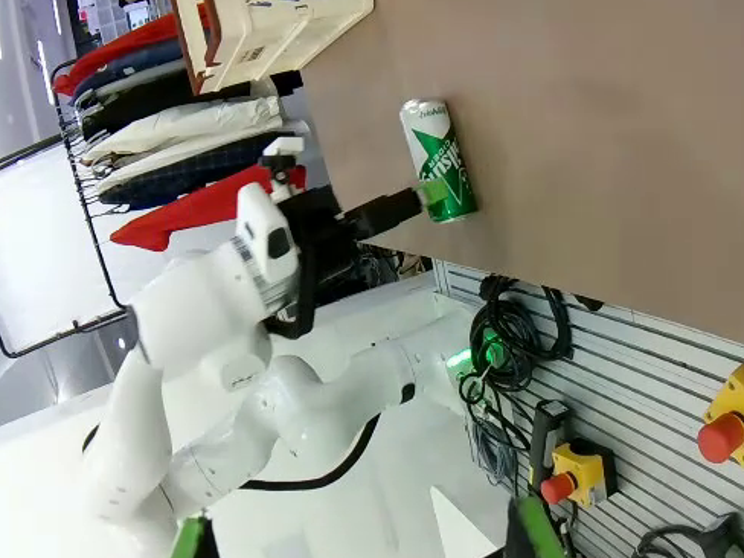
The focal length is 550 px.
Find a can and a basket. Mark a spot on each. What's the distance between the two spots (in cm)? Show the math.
Can: pixel (433, 148), depth ≈ 54.7 cm
Basket: pixel (272, 20), depth ≈ 56.4 cm
Gap across the image ≈ 25.8 cm
Depth gap = 56.4 - 54.7 = 1.7 cm
Straight-line distance = √(gap across the image² + depth gap²) = √(25.8² + 1.7²) = 25.9 cm
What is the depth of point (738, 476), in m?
0.506
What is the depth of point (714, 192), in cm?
29.7
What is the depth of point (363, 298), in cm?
224.3
